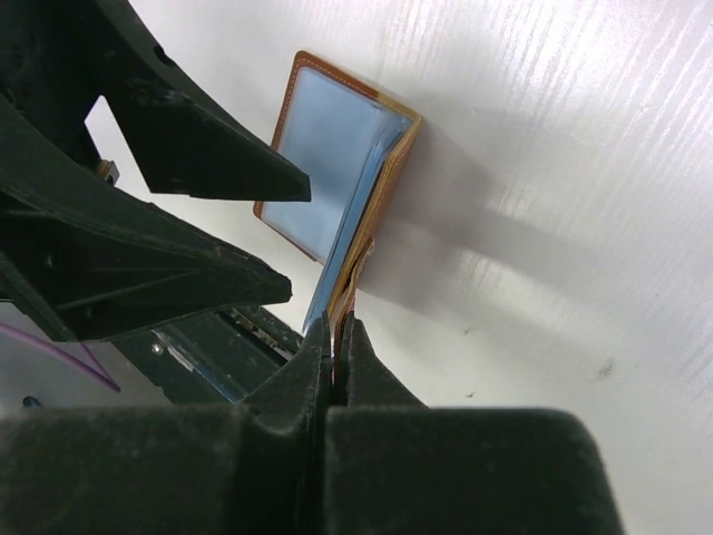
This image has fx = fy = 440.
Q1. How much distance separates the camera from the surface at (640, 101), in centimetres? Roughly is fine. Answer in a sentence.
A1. The z-distance from the camera to the surface at (640, 101) is 16 centimetres.

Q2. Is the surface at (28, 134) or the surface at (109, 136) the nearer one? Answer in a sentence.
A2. Comparing the surface at (28, 134) with the surface at (109, 136), the nearer to the camera is the surface at (28, 134).

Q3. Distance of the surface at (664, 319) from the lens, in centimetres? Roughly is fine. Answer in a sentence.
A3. The surface at (664, 319) appears at a camera distance of 17 centimetres.

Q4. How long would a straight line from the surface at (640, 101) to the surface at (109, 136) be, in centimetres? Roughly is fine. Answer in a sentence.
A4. The estimated distance from the surface at (109, 136) to the surface at (640, 101) is 38 centimetres.

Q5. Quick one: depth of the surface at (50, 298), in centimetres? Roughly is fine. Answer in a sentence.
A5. The surface at (50, 298) appears at a camera distance of 14 centimetres.

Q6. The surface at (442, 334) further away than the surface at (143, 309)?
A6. Yes

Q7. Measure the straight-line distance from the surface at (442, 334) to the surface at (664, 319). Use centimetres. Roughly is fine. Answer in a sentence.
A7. The surface at (442, 334) and the surface at (664, 319) are 10 centimetres apart.

